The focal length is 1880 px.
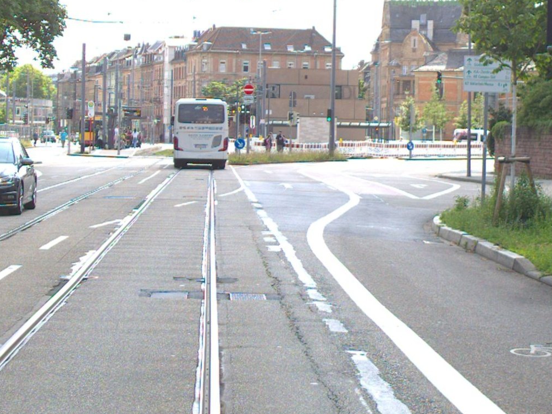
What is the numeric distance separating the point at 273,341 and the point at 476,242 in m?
15.8

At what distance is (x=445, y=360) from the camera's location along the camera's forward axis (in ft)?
44.3

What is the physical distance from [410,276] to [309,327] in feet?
21.0

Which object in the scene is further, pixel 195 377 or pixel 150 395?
pixel 195 377

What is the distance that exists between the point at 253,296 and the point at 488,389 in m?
6.91

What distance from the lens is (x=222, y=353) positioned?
13786 millimetres

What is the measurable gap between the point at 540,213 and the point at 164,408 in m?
21.6

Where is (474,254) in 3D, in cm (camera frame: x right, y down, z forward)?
(283, 67, 2699)

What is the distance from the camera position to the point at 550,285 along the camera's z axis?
2175 centimetres

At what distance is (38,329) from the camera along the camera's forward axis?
48.7 feet

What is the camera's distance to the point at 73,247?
81.4 feet

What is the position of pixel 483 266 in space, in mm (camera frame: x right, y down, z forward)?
(2684, 762, 24479)

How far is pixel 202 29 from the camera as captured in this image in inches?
3058

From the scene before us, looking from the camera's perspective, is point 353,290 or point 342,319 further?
point 353,290

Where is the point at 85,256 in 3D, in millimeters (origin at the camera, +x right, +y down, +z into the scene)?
(-2386, 615, 23547)

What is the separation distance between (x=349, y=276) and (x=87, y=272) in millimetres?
2940

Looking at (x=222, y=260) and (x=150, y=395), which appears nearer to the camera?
(x=150, y=395)

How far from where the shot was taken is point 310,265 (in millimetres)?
22570

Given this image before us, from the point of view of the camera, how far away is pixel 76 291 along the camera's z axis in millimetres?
18627

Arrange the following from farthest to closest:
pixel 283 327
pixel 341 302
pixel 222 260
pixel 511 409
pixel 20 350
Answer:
pixel 222 260 → pixel 341 302 → pixel 283 327 → pixel 20 350 → pixel 511 409

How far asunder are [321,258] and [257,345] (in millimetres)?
10008

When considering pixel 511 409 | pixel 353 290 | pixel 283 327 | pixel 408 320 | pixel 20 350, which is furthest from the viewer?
pixel 353 290

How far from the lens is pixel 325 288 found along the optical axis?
19.8 m
